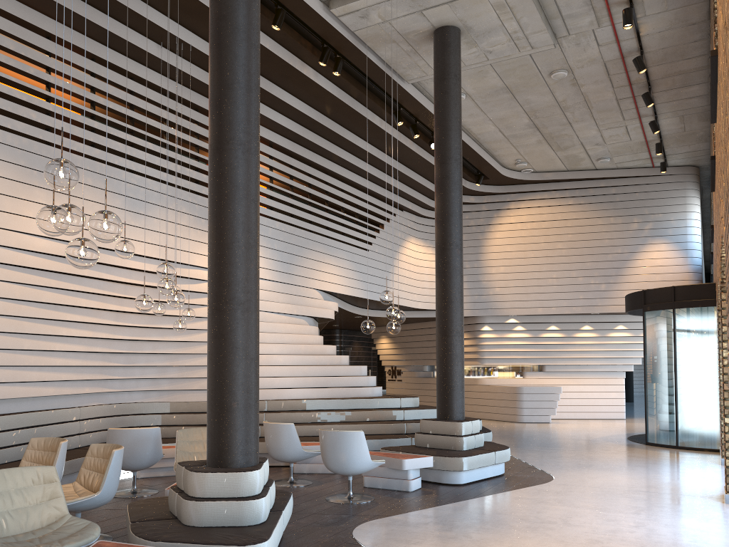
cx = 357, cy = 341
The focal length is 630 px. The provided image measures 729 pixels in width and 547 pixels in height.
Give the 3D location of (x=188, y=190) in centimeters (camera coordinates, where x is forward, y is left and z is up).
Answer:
(906, 244, 218)

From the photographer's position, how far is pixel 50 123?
7.10 m

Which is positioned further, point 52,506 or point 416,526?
point 416,526

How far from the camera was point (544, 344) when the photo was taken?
16786 mm

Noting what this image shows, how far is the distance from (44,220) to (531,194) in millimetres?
14067

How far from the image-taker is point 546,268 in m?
15.6

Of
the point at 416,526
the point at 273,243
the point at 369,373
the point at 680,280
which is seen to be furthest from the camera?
the point at 369,373

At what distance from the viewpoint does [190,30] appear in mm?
8111

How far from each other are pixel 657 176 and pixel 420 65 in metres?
8.22

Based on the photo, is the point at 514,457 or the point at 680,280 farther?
the point at 680,280

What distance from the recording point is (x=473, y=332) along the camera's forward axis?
16.6 metres

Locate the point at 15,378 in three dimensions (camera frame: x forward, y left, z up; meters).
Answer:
(6.94, 3.78, -0.41)

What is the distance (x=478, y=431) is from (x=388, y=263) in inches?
272

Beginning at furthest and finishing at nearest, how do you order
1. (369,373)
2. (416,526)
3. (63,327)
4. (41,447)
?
(369,373), (63,327), (41,447), (416,526)

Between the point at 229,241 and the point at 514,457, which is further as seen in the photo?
the point at 514,457

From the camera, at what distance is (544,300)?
1563cm

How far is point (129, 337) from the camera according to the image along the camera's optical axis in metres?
8.59

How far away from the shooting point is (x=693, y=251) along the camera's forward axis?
48.4 ft

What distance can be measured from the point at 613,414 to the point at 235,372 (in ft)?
47.5

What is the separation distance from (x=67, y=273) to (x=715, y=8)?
7512 mm

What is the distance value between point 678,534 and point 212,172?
15.6ft

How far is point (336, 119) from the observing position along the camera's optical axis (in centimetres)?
1104

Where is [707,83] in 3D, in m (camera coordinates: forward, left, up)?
(10.54, -5.88, 4.33)
